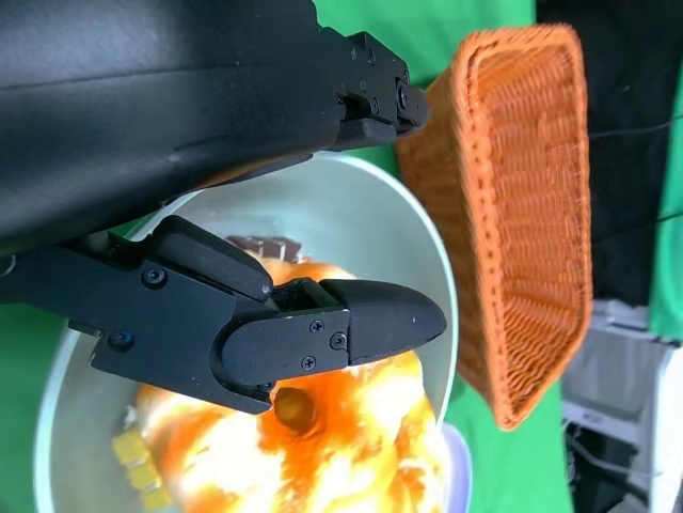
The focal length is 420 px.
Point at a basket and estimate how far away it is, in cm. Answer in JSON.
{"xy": [531, 328], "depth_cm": 42.0}
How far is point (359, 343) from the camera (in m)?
0.116
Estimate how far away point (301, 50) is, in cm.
8.9
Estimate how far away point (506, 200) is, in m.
0.414
